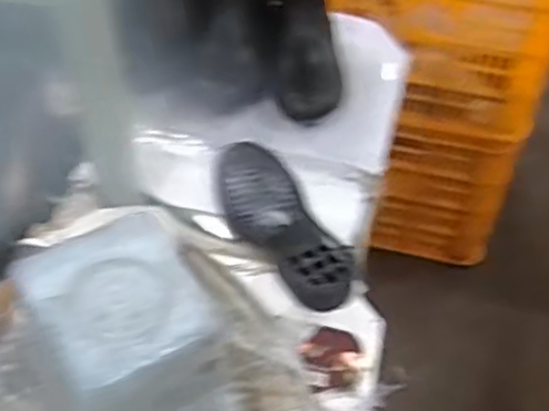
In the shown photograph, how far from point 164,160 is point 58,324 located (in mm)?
328

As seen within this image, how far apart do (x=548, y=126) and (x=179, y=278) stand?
5.070 ft

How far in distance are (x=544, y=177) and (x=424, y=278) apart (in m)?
0.496

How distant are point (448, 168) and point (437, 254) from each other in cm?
22.5

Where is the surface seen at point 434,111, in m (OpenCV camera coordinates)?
(0.281, -0.165, 1.328)

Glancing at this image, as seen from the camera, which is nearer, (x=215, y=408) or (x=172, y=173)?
(x=215, y=408)

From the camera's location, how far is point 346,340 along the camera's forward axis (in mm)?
615

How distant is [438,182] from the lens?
4.688ft

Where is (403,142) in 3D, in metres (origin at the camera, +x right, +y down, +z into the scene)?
(0.237, -0.115, 1.383)

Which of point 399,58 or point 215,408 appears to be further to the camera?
point 399,58

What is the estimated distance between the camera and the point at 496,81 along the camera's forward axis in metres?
1.257

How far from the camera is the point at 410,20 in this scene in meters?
1.249

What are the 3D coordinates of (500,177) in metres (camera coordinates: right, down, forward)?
(0.423, -0.051, 1.398)

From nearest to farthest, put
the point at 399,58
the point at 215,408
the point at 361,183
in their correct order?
1. the point at 215,408
2. the point at 361,183
3. the point at 399,58

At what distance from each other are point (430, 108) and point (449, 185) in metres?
0.180

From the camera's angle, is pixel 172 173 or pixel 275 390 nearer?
pixel 275 390

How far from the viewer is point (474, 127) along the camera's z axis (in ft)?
4.350

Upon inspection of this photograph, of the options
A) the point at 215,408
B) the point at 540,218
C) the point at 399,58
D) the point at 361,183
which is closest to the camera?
the point at 215,408

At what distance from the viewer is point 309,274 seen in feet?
2.052

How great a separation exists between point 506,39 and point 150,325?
94.2 centimetres

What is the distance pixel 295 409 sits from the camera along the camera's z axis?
1.738 feet

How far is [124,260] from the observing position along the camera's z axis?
0.477m

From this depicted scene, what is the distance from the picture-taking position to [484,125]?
131.7 centimetres
